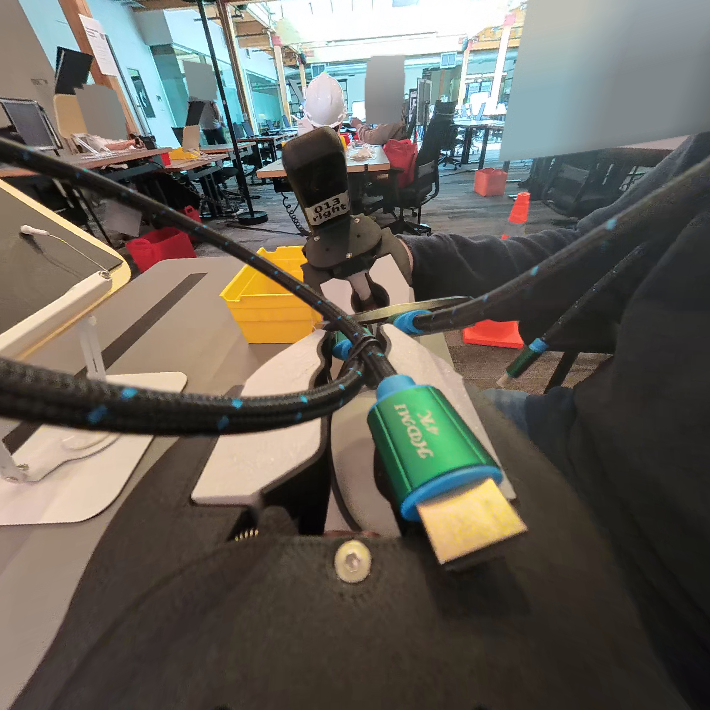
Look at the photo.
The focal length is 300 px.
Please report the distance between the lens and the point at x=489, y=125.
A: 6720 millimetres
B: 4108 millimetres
B
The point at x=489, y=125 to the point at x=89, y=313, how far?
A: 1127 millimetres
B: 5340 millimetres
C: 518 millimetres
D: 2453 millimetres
B
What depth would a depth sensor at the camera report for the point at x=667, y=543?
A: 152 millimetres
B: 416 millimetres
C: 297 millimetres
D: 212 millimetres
D
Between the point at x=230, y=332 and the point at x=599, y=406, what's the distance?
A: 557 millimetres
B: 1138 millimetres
A
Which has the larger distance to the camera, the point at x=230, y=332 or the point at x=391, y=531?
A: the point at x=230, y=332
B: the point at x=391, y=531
A
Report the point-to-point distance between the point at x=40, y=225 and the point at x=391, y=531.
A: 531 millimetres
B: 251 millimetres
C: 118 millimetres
A
